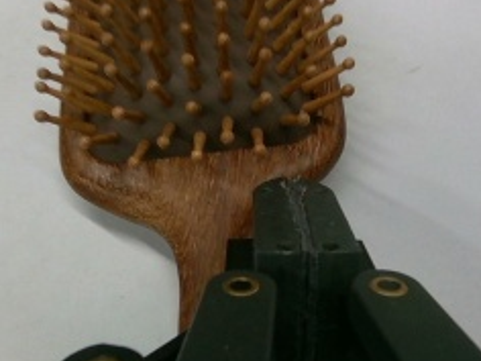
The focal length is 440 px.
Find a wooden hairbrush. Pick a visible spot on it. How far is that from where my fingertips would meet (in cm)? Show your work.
Where the fingertips would meet: at (286, 213), depth ≈ 11.2 cm
Wooden hairbrush: at (200, 92), depth ≈ 10.1 cm
Ahead = object depth − fingertip depth = 10.1 − 11.2 = -1.1 cm
Right of the fingertips ≈ -2.0 cm
Down from the fingertips ≈ -2.8 cm
Straight-line distance = √(ahead² + right² + down²) = √((-1.1)² + (-2.0)² + (-2.8)²) = 3.6 cm
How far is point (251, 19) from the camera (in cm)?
10.7
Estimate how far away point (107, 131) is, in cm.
10.2
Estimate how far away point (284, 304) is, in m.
0.075
